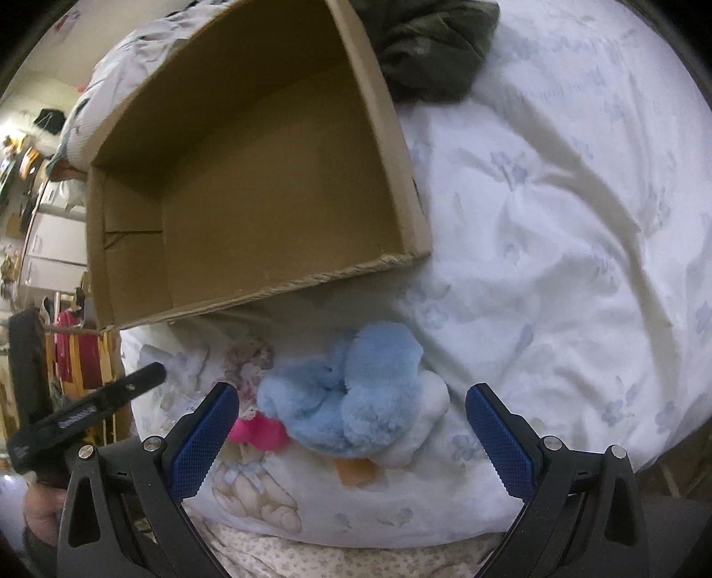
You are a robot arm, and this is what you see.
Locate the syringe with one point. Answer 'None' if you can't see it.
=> None
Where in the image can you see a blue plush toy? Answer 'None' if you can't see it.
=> (356, 400)
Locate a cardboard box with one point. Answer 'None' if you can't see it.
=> (276, 169)
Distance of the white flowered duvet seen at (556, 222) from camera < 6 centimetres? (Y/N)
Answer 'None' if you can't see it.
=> N
